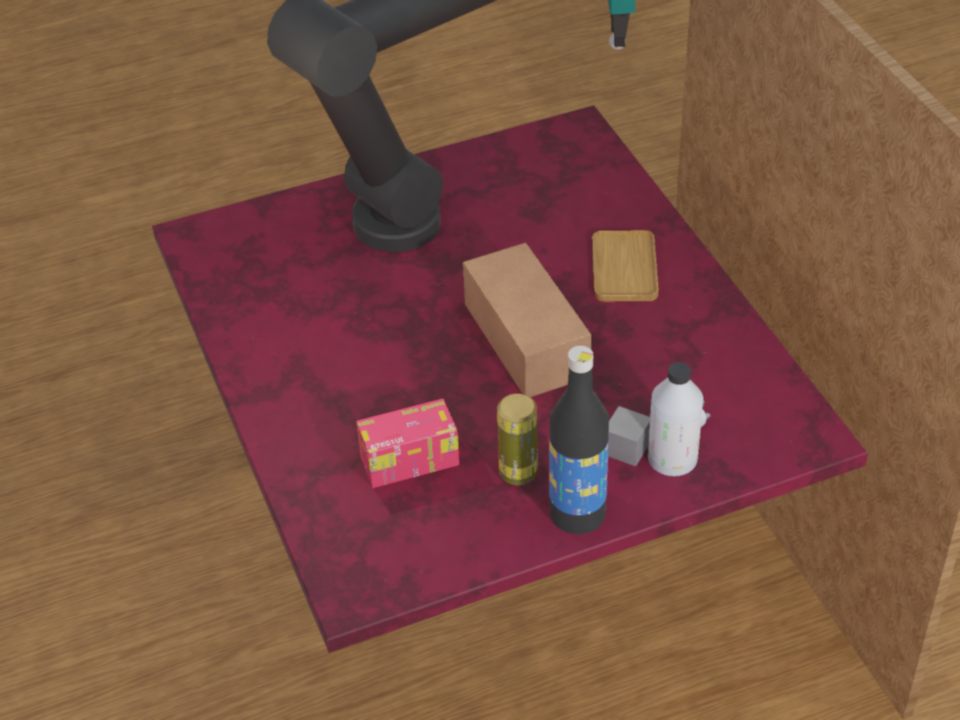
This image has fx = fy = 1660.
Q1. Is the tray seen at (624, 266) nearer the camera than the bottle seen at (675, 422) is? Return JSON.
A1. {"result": false}

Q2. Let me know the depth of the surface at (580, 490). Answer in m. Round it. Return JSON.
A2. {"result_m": 2.2}

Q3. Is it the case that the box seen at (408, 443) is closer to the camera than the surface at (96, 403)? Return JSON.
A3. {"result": true}

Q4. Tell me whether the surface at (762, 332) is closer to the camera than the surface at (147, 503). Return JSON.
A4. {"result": true}

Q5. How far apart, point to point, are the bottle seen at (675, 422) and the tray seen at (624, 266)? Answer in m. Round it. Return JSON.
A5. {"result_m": 0.4}

